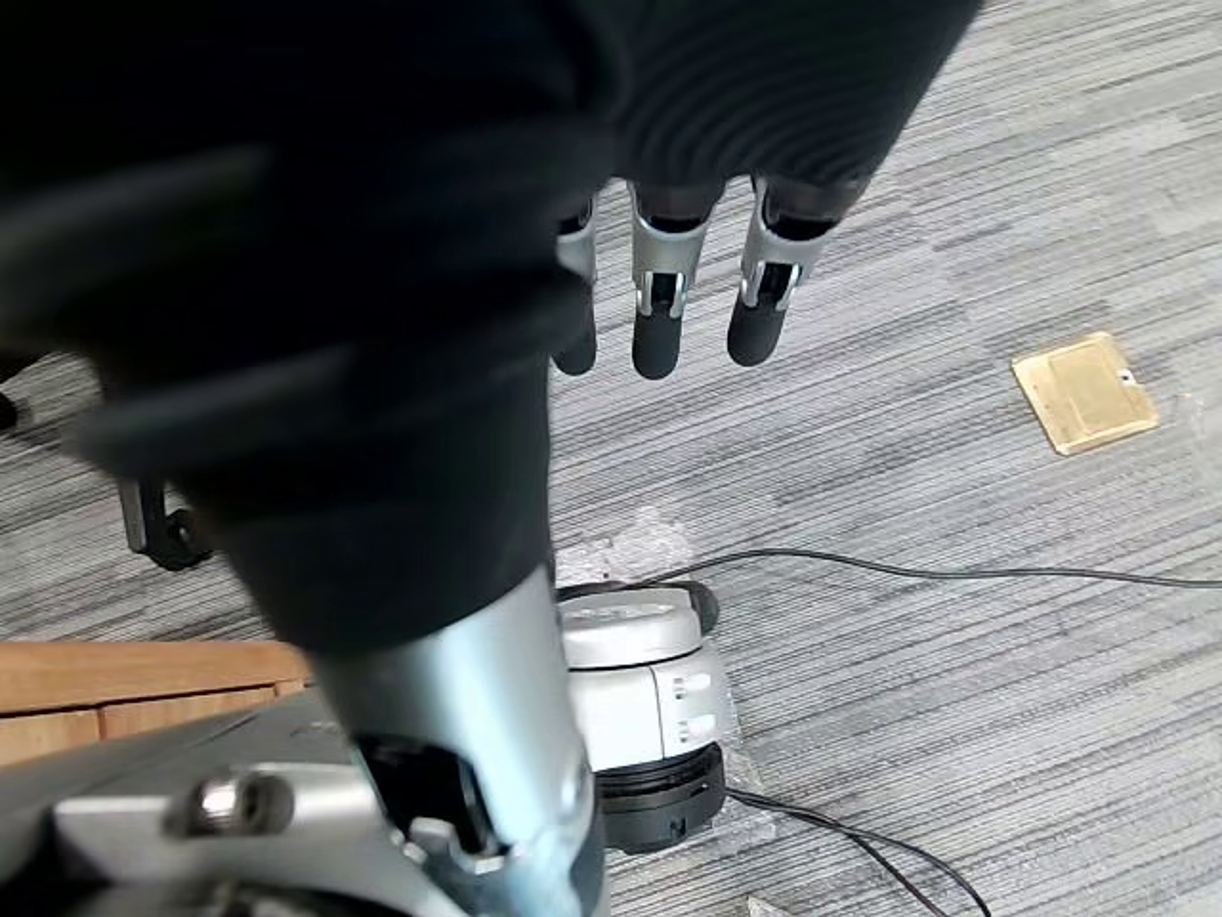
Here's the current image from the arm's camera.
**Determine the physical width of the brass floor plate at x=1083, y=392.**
Approx. 12.3 centimeters.

